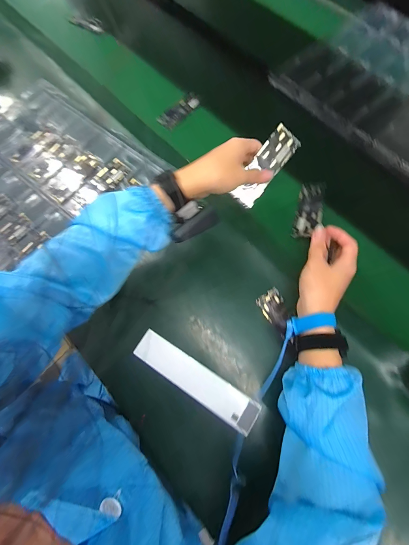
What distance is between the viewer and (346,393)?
28.1 centimetres

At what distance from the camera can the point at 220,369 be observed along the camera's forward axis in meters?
0.406

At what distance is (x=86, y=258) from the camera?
31.4 centimetres

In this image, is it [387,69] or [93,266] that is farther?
[387,69]

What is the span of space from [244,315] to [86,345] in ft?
0.913

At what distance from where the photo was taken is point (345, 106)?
55.3 cm

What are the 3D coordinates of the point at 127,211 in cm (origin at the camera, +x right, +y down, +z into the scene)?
(-9.5, -7.6, 31.2)

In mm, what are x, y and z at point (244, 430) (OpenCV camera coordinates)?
(61, 236, 376)

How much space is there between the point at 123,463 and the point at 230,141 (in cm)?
42.5

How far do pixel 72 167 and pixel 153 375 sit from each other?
0.454 meters

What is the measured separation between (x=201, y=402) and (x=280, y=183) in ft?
1.378

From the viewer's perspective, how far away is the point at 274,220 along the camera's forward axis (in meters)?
0.473

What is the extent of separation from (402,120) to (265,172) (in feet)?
1.307

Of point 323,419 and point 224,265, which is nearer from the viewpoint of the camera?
point 323,419

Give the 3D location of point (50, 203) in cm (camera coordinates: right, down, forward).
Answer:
(-30.4, -13.6, 49.6)

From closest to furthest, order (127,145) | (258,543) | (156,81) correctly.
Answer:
1. (258,543)
2. (127,145)
3. (156,81)

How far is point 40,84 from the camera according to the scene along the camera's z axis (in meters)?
0.582

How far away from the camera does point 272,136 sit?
38.3cm

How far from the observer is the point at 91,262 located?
1.051ft

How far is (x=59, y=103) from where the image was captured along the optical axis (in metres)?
0.578

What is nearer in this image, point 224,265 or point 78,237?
point 78,237

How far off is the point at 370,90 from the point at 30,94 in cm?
78.2

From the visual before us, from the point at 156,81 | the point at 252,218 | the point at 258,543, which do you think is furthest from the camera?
the point at 156,81
